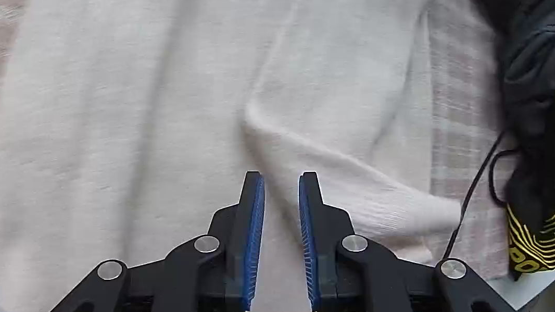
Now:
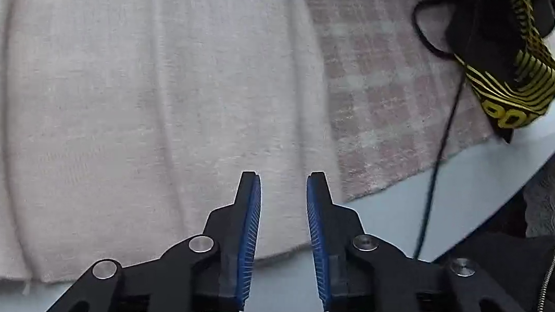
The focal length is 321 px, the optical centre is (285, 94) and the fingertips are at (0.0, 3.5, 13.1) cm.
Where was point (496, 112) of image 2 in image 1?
[518, 258]
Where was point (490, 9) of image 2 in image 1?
[548, 171]
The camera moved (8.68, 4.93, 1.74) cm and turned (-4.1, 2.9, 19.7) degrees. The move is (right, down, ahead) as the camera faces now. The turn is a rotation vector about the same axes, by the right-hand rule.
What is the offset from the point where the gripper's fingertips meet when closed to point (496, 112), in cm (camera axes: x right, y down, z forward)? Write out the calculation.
Match in image 1: (518, 258)
Lens distortion: too large to triangulate
Estimated depth ≈ 25.5 cm
Right of the camera ≈ 20.0 cm
Down from the camera ≈ 1.6 cm
Offset = (right, down, depth) - fingertips = (20.0, 1.6, 25.5) - (0.0, 3.5, 13.1) = (20.0, -1.9, 12.4) cm
Is that point where the fingertips would close? no
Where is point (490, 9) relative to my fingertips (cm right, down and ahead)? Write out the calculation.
Match in image 1: (548, 171)
Lens distortion: too large to triangulate
Estimated depth ≈ 25.4 cm
Right of the camera ≈ 19.6 cm
Down from the camera ≈ -8.2 cm
Offset = (right, down, depth) - fingertips = (19.6, -8.2, 25.4) - (0.0, 3.5, 13.1) = (19.6, -11.7, 12.3) cm
Is that point where the fingertips would close? no
